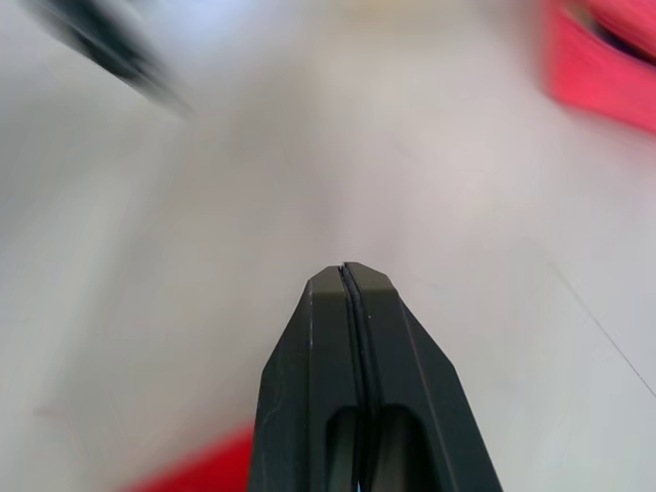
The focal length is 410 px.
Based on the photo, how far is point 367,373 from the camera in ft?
0.198

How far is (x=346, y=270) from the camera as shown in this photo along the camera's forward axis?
0.089 meters

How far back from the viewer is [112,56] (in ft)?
0.442

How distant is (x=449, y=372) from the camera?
62 mm

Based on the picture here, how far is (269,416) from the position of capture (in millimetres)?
57

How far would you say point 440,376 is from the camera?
0.201 ft

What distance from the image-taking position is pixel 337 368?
0.060 m

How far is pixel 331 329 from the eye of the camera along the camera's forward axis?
67 mm

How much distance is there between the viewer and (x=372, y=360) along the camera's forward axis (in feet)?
0.201

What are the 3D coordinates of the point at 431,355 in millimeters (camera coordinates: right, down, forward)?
(17, 18, 64)
